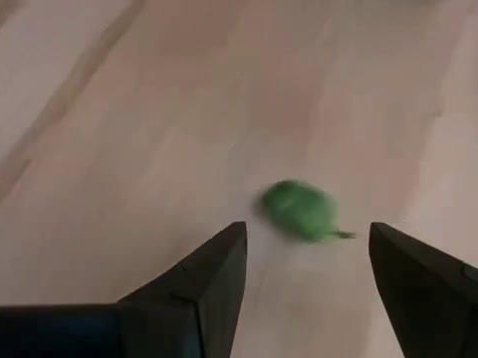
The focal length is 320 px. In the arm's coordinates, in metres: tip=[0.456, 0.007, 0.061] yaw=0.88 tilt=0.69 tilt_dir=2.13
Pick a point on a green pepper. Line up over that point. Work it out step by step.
Green pepper: pixel (299, 207)
Going straight down, the gripper lands at: (267, 250)
Offset right in the picture: about 0.009 m
Offset up in the picture: about 0.018 m
Picture right, in the arm's axes = (cos(yaw), sin(yaw)) = (cos(0.88), sin(0.88)) = (0.637, 0.771)
Picture up, in the arm's axes = (-sin(yaw), cos(yaw)) = (-0.771, 0.637)
Move = offset right * picture right + offset up * picture up = 0.009 * (0.637, 0.771) + 0.018 * (-0.771, 0.637) = (-0.008, 0.018) m
New position = tip + move = (0.456, 0.007) + (-0.008, 0.018) = (0.448, 0.025) m
Distance to move = sqrt((-0.008)^2 + 0.018^2) = 0.01970 m
Lined up before the move (within 0.02 m)? 0.01970 < 0.02, so yes
